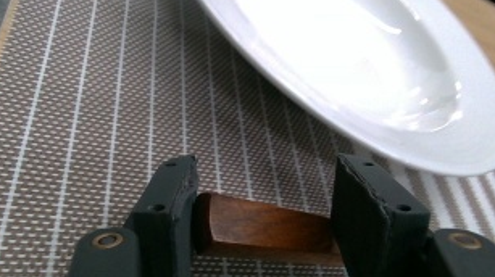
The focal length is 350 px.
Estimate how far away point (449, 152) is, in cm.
15.5
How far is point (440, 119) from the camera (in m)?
0.183
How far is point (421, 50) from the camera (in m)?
0.227
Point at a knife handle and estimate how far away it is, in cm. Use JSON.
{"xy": [265, 229], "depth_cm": 9.8}
